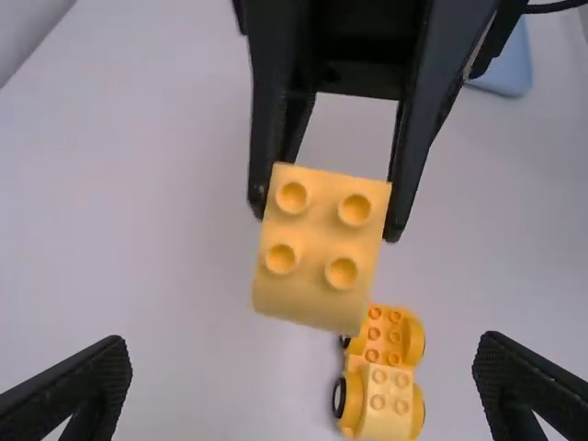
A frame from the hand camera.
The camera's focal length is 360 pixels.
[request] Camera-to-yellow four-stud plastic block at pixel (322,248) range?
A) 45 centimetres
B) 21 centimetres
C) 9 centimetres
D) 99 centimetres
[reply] C)
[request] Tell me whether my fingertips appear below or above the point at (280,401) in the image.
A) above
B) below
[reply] A)
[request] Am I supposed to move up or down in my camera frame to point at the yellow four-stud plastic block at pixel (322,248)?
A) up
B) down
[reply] A)
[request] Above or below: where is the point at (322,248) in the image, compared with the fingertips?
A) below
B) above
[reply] B)
